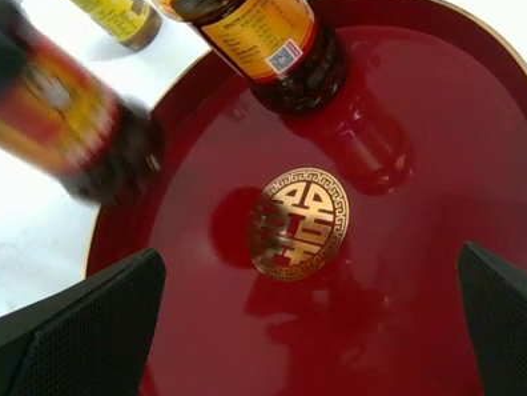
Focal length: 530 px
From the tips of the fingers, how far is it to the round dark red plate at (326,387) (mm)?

140 millimeters.

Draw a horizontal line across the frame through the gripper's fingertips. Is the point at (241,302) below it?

Yes.

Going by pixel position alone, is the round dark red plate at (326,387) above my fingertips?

No.

